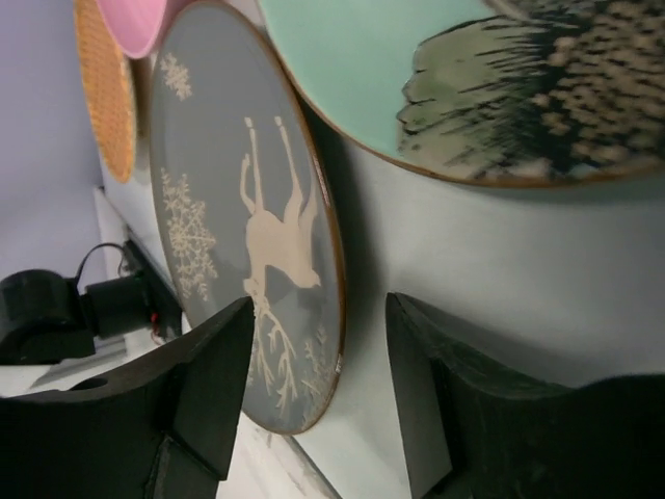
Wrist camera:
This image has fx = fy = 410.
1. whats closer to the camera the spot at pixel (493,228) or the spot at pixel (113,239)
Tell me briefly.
The spot at pixel (493,228), it seems.
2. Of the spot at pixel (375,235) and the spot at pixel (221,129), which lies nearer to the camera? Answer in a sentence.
The spot at pixel (375,235) is nearer.
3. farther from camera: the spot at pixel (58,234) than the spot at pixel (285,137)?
yes
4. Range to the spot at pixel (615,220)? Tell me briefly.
Depth: 3.5 inches.
